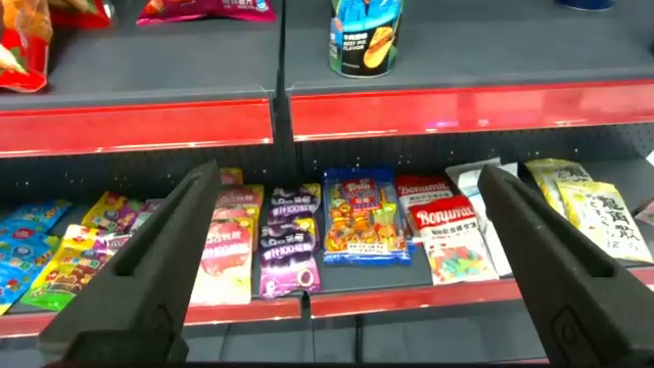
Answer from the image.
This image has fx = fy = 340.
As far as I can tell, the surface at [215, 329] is 92.1 cm from the camera.
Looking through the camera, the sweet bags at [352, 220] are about 65.7 cm away.
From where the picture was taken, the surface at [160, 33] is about 39.2 cm away.
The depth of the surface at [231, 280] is 59.6 cm.
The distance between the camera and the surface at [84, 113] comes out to 28.8 cm.
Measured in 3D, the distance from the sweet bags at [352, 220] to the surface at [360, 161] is 16.1 cm.
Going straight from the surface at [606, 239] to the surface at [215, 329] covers 94.9 cm.
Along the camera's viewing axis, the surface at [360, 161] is 75.3 cm out.
